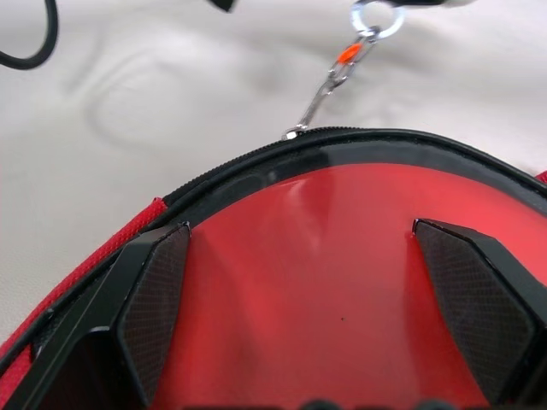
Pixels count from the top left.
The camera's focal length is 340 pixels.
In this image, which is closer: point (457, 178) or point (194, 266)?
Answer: point (194, 266)
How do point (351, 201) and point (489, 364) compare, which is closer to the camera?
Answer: point (489, 364)
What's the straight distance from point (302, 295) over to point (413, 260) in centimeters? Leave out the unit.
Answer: 3.6
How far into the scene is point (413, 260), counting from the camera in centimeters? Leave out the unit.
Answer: 10.1
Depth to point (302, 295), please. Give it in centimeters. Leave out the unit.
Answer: 9.4
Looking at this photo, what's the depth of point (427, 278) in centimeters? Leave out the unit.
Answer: 9.8
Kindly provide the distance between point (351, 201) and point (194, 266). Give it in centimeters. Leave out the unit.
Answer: 5.4
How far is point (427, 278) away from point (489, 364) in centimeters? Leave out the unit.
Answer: 3.1
